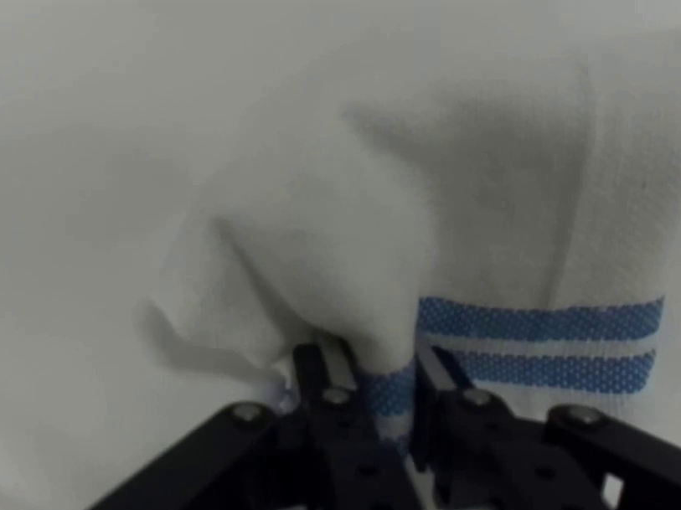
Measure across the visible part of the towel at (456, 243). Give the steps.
Physical size ≈ 12.7 cm
Edges: (163, 261), (673, 230)
Apparent size = √((673 - 163)² + (261 - 230)²) = 511 px
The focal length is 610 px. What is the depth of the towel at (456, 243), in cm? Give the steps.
Depth = focal length × physical size / apparent size = 610 × 12.7 / 511 = 15.2 cm
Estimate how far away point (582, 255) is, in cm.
15.2
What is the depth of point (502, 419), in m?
0.123
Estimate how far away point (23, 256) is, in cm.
16.4
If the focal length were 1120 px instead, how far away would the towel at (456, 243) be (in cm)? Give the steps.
Depth = focal length × physical size / apparent size = 1120 × 12.7 / 511 = 27.8 cm
